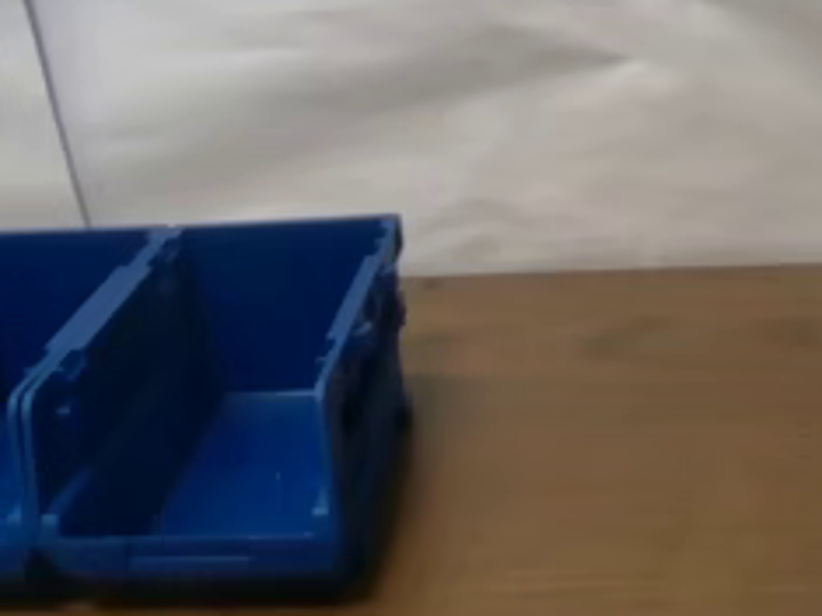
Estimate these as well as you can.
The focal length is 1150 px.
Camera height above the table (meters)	0.247
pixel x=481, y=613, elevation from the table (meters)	0.000
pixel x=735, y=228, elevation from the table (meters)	0.024
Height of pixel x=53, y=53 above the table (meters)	0.129
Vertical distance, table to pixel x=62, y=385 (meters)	0.076
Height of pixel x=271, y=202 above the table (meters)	0.048
